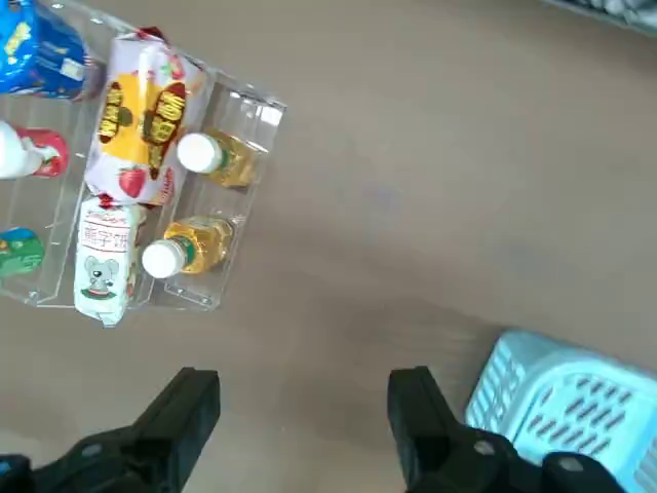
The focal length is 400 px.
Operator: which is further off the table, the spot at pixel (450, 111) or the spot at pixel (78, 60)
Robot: spot at pixel (78, 60)
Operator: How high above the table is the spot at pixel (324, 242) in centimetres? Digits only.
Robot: 0.0
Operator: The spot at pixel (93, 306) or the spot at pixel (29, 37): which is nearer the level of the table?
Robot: spot at pixel (93, 306)
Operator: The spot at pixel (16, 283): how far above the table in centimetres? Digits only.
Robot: 15.8
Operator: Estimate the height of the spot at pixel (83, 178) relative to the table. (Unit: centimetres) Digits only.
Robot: 15.4
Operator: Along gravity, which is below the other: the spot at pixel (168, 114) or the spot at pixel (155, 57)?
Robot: spot at pixel (168, 114)
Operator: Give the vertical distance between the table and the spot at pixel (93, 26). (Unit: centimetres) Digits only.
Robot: 16.4
